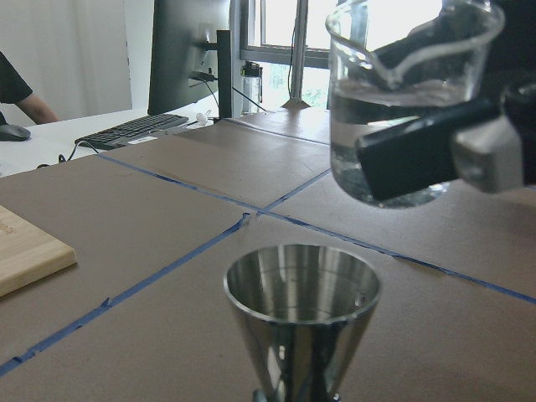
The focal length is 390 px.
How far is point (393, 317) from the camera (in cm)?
37.2
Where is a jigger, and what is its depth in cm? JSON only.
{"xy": [304, 301], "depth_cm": 14.5}
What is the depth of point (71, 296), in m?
0.376
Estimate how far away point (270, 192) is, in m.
0.640
